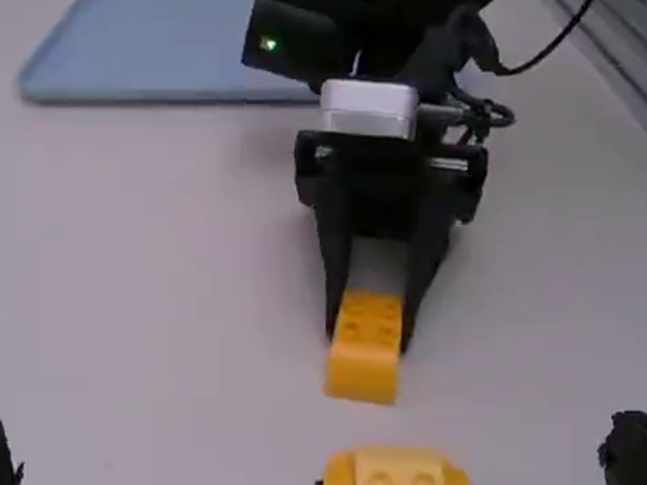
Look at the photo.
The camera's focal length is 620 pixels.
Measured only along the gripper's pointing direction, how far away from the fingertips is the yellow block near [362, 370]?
Still 15.6 centimetres.
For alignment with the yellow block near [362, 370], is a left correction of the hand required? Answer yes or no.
No.
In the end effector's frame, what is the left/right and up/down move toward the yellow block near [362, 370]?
It's 2.5 centimetres right and 11.2 centimetres down.
